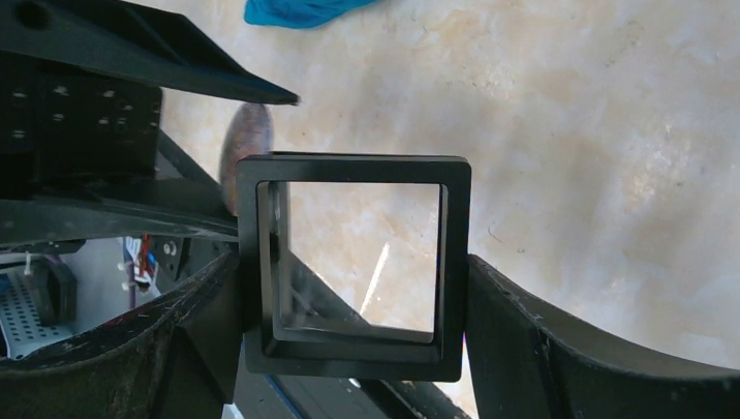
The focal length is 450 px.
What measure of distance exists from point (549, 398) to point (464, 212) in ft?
0.209

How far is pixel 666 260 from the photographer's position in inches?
6.81

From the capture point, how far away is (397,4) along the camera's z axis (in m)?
0.251

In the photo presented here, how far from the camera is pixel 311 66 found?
30.2 centimetres

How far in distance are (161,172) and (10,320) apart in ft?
1.406

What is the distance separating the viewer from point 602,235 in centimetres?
18.8

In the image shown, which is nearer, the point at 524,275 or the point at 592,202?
the point at 592,202

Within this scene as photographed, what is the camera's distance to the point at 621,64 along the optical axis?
0.178 m

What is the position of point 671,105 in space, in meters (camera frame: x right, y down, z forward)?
(0.114, -0.040, 0.168)

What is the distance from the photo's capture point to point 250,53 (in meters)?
0.350

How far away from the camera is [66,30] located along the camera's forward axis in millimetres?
132

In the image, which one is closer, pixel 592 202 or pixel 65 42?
pixel 65 42

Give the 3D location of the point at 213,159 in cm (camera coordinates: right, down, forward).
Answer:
(-14.1, -4.5, 39.9)

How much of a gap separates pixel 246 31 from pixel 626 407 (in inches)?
14.41

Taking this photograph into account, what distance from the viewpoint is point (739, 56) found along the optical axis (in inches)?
6.07

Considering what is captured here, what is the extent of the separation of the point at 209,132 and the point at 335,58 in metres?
0.169

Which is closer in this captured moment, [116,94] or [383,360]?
[383,360]

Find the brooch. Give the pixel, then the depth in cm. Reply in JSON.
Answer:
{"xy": [247, 141], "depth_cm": 15.7}
